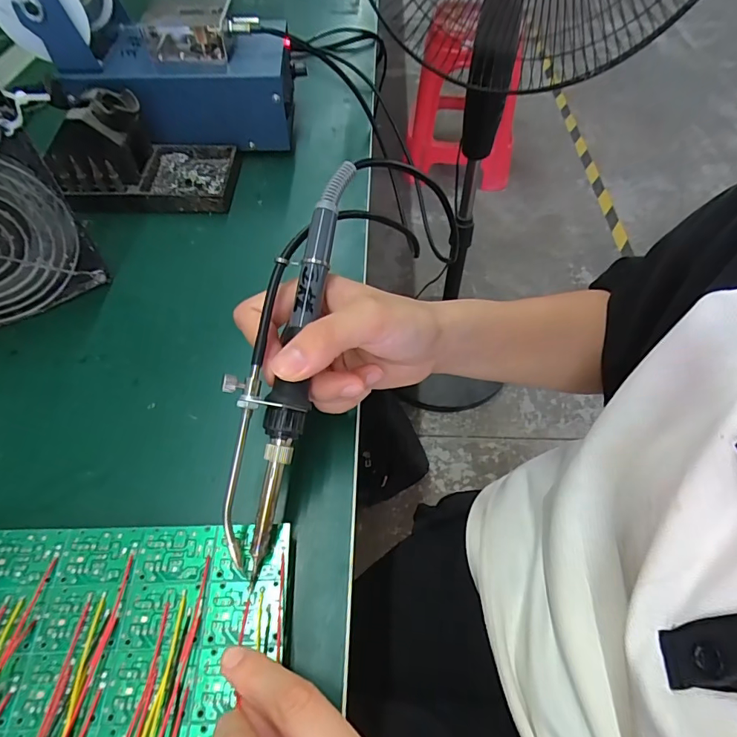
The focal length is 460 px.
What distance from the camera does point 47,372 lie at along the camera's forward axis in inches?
11.41

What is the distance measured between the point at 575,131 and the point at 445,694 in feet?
7.56

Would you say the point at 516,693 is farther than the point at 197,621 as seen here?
Yes

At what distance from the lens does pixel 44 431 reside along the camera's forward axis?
0.27 meters

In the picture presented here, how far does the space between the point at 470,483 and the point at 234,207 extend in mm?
842

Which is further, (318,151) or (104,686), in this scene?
(318,151)

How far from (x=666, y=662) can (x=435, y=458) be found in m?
0.88

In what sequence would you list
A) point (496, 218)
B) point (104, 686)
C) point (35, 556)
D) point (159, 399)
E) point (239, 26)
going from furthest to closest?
point (496, 218) > point (239, 26) > point (159, 399) > point (35, 556) > point (104, 686)

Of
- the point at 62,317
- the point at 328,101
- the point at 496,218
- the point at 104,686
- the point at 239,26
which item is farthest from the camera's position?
the point at 496,218

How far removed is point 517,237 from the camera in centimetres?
154.0

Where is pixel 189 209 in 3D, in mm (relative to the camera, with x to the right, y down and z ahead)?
(-147, -131, 378)

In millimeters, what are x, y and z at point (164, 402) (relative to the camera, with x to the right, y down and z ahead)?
(-124, 20, 280)

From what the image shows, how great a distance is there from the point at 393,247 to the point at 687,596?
138.6 cm

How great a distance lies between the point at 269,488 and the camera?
0.21 meters

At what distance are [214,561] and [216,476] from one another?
0.172 ft

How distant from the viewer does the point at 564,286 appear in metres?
1.48

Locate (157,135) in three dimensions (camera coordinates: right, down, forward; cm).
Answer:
(-18.3, -20.2, 40.0)

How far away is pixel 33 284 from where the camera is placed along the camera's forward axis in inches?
11.79

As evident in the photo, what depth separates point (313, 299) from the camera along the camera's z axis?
0.746 feet

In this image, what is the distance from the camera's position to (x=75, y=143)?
34.0 centimetres

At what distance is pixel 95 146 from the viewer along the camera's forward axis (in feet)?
1.12

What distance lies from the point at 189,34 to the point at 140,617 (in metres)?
0.45

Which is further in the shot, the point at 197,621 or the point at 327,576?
the point at 327,576
